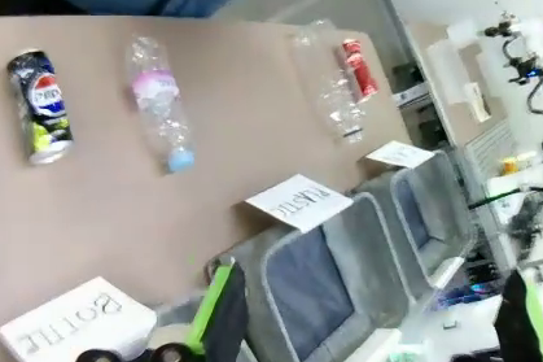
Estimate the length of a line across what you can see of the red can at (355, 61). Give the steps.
Real span ≈ 12.8 cm
Edge pixels: (347, 39), (369, 95)
Span in pixels = √((369 − 347)² + (95 − 39)²) = 60 px
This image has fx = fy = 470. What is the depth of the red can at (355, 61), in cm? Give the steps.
Distance = focal length × real span ÷ span in pixels = 470 × 12.8 ÷ 60 = 100.3 cm
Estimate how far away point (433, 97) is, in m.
1.915
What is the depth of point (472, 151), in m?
2.005
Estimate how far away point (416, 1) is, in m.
3.476
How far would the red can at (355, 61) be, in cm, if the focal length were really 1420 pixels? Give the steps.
Distance = focal length × real span ÷ span in pixels = 1420 × 12.8 ÷ 60 = 302.9 cm
